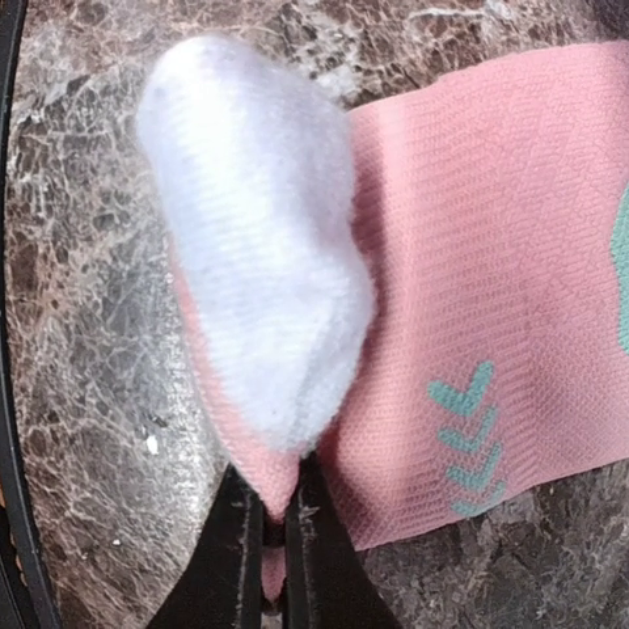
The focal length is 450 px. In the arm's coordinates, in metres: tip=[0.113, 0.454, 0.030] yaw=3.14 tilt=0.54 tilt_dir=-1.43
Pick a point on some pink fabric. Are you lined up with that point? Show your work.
Pink fabric: pixel (497, 171)
Spot straight below the gripper: (283, 441)
Offset right in the image ≈ 0.042 m
Offset up in the image ≈ 0.057 m
Image right, in the arm's axes = (cos(yaw), sin(yaw)) = (cos(3.14), sin(3.14)) = (-1.000, 0.002)
Image up, in the arm's axes = (-sin(yaw), cos(yaw)) = (-0.002, -1.000)
Move = offset right × image right + offset up × image up = 0.042 × (-1.000, 0.002) + 0.057 × (-0.002, -1.000) = (-0.042, -0.057) m
Goal = tip + move = (0.113, 0.454) + (-0.042, -0.057) = (0.071, 0.397) m
Length of the move = √((-0.042)² + (-0.057)²) = 0.071 m
Lined up (within 0.02 m)? 0.071 ≥ 0.02, so no
